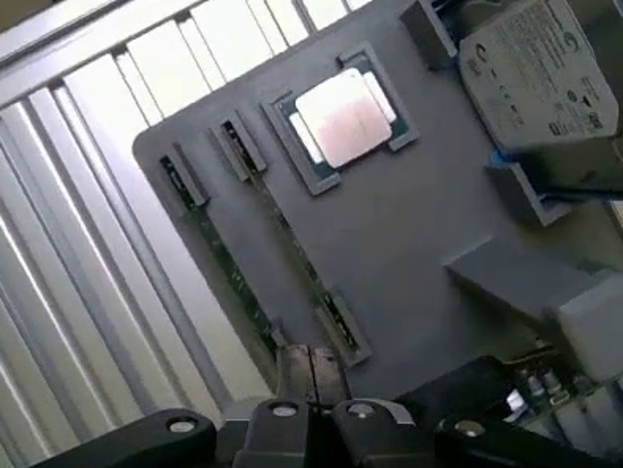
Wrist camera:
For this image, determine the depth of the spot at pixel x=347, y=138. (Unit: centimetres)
approx. 32 cm
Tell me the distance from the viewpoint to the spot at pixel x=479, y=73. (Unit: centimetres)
approx. 30 cm
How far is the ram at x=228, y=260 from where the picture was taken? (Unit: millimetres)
approx. 329 mm
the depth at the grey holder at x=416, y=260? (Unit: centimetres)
approx. 34 cm
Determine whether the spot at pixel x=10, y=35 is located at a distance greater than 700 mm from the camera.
nope
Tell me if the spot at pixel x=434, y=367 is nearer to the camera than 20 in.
yep
